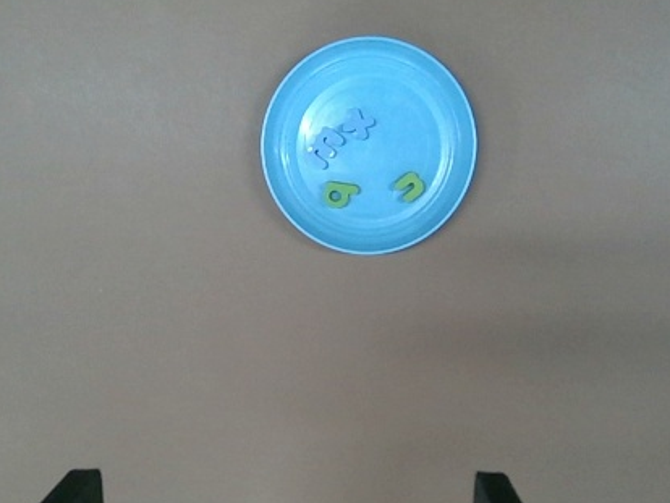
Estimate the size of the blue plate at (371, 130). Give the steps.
True size ≈ 19.8 cm
Edge pixels: (369, 38), (369, 253)
Apparent size = 253 - 38 = 215 px
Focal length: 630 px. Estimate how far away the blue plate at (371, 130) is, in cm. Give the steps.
Depth = focal length × true size / apparent size = 630 × 19.8 / 215 = 58.0 cm
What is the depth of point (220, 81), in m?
0.60
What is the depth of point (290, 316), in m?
0.64
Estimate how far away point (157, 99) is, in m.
0.61
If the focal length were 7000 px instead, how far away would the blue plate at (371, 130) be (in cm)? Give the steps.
Depth = focal length × true size / apparent size = 7000 × 19.8 / 215 = 644.7 cm
